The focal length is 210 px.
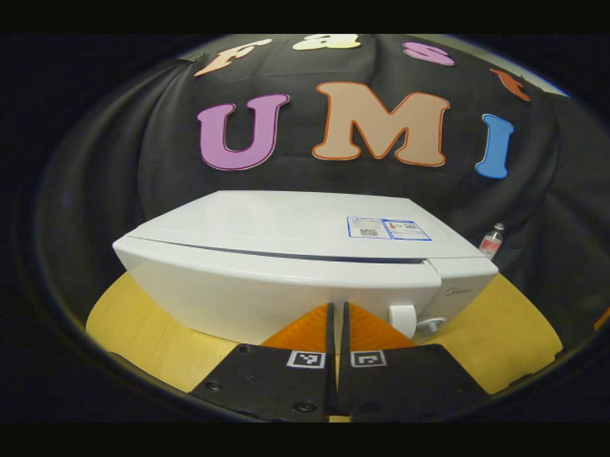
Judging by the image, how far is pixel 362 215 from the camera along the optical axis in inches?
9.77

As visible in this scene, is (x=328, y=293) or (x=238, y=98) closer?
(x=328, y=293)

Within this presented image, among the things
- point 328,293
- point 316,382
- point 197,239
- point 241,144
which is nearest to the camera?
point 316,382

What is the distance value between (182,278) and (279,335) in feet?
0.375

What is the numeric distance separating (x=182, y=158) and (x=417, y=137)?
0.736 metres

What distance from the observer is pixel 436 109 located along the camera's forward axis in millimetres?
366

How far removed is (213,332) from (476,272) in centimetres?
32.7

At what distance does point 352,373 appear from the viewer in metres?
0.058

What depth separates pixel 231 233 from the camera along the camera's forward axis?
19.3cm

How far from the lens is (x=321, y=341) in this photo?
0.089 m

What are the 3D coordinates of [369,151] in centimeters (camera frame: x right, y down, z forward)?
(15.7, -22.6, 46.4)

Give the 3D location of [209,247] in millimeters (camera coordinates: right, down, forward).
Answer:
(-87, 18, 167)

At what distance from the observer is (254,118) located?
48.1cm

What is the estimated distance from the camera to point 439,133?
15.47 inches

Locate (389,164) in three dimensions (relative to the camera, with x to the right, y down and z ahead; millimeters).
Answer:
(214, -192, 469)

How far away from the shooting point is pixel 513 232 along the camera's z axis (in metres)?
0.454

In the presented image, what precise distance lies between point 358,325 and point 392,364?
0.045 meters

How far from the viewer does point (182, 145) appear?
558mm

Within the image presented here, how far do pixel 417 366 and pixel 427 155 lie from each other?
0.550m

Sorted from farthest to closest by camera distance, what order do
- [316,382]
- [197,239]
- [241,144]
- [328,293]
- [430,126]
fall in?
[241,144] → [430,126] → [197,239] → [328,293] → [316,382]

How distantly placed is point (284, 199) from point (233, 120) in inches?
16.10

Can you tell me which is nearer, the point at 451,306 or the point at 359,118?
the point at 451,306
